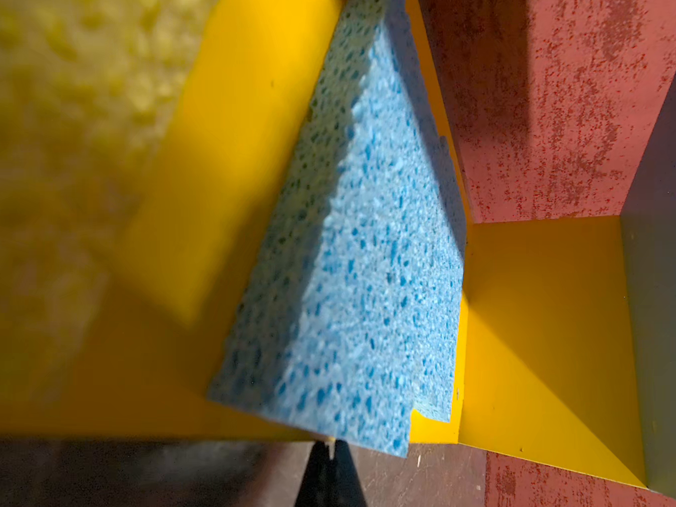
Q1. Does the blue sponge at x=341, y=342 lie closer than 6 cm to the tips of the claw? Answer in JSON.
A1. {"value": true}

